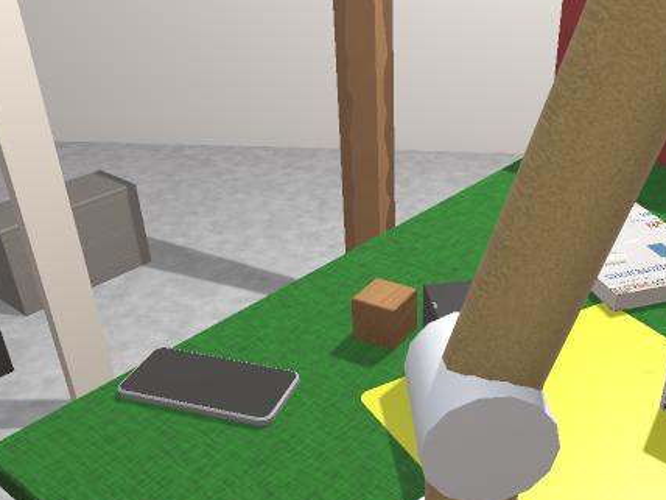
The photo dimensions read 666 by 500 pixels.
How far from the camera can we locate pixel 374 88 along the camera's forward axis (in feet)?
6.866

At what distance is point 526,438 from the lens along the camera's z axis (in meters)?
0.355

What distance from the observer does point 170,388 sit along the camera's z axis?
63.8 cm

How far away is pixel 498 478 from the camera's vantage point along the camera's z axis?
14.46 inches

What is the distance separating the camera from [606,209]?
12.34 inches

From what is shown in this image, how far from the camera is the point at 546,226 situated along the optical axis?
32.1 centimetres

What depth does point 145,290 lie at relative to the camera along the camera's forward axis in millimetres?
2684

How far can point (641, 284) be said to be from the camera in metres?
0.725

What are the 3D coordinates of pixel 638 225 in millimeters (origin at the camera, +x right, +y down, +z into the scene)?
(351, -29, 842)

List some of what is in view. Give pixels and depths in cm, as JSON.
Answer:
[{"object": "block", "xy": [385, 313], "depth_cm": 66.8}]
